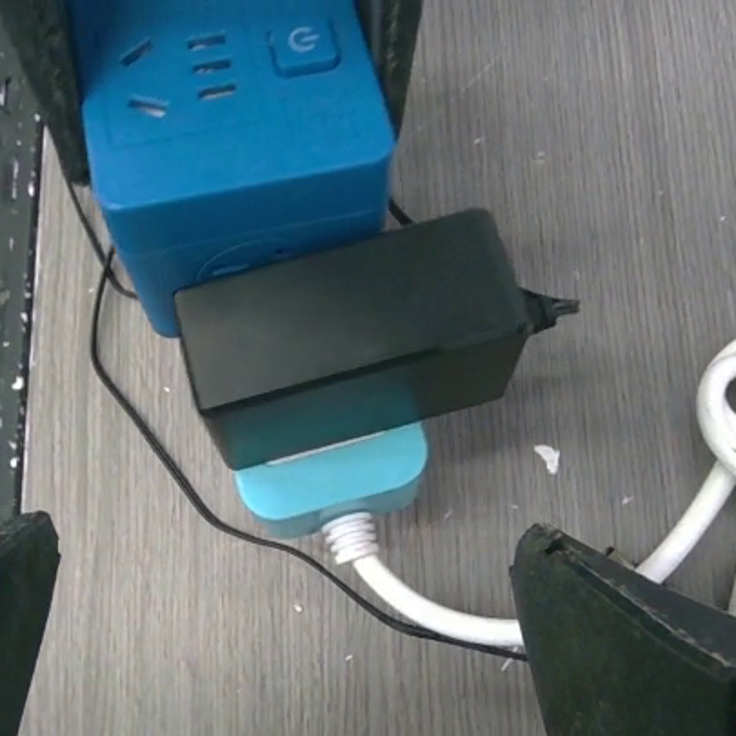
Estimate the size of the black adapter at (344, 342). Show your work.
Physical span ≈ 7.0 cm
Edge pixels: (192, 385), (528, 292)
Span in the image = √((528 − 192)² + (385 − 292)²) = 349 px
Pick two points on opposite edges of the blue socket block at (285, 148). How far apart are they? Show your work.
Physical span ≈ 5.8 cm
Edge pixels: (91, 172), (391, 135)
Span in the image = √((391 − 91)² + (172 − 135)²) = 302 px
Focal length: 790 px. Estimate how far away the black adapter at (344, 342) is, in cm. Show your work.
Depth = focal length × physical span / span in the image = 790 × 7.0 / 349 = 15.8 cm
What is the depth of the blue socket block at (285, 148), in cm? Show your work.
Depth = focal length × physical span / span in the image = 790 × 5.8 / 302 = 15.2 cm
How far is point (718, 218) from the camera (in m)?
0.256
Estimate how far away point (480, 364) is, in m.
0.164
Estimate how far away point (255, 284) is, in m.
0.161
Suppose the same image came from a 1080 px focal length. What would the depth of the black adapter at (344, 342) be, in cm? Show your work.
Depth = focal length × physical span / span in the image = 1080 × 7.0 / 349 = 21.7 cm
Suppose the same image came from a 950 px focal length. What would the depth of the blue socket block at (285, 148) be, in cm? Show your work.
Depth = focal length × physical span / span in the image = 950 × 5.8 / 302 = 18.2 cm
